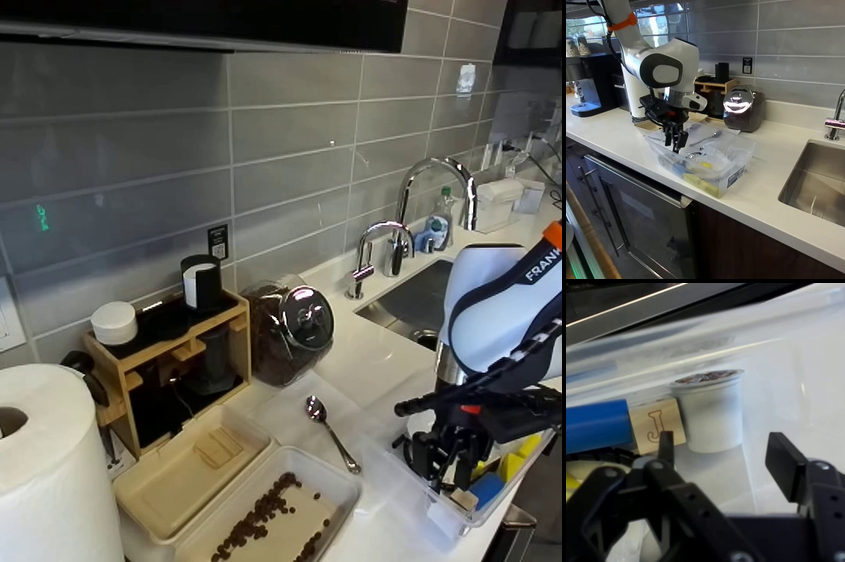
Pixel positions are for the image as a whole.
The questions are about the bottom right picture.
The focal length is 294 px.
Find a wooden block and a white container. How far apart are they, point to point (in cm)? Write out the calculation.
Wooden block: at (644, 414), depth ~ 18.8 cm
White container: at (712, 414), depth ~ 20.1 cm
Offset across the image ~ 4.5 cm
Depth offset = 20.1 - 18.8 = 1.3 cm
Total distance = sqrt(offset across the image**2 + depth offset**2) = sqrt(4.5**2 + 1.3**2) = 4.7 cm
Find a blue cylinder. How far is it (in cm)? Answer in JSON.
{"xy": [581, 428], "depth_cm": 18.6}
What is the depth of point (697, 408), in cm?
19.9
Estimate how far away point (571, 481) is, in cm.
20.8
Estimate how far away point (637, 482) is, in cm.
12.0
